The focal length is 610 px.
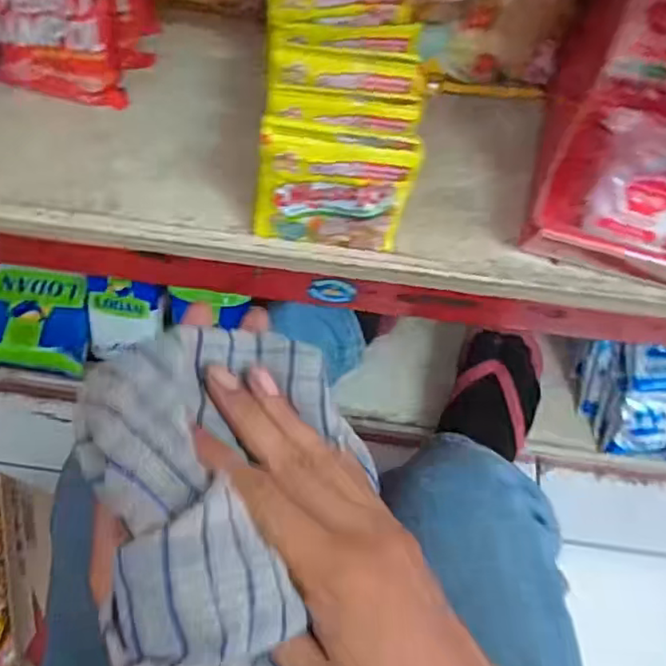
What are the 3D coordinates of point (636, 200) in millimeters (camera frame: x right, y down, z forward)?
(177, -76, 401)

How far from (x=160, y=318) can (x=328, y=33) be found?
0.42 m

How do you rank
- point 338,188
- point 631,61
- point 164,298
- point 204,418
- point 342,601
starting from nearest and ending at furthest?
1. point 342,601
2. point 204,418
3. point 338,188
4. point 631,61
5. point 164,298

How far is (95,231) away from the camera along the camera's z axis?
0.38m

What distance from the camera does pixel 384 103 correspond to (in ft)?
1.21

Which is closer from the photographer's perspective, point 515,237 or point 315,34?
point 315,34

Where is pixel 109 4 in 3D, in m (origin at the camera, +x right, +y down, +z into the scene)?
(-0.141, -0.200, 0.376)

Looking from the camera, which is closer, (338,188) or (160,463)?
(160,463)

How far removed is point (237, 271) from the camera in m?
0.42

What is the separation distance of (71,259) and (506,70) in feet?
1.05

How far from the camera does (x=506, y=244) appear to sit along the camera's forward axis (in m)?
0.42

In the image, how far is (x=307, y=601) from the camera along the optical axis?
9.40 inches

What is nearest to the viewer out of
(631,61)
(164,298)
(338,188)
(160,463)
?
(160,463)

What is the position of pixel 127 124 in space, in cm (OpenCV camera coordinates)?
(-14.4, -14.2, 41.6)

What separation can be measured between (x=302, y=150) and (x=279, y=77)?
0.06 m

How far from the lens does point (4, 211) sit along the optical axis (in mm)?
374

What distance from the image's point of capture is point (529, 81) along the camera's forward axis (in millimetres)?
454

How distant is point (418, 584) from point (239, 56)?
0.38m

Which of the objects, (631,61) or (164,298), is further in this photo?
(164,298)

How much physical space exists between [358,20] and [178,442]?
29.6 cm

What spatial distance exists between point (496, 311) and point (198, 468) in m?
0.30

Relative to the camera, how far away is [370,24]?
0.40 meters

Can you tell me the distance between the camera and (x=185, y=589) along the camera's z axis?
0.19 m
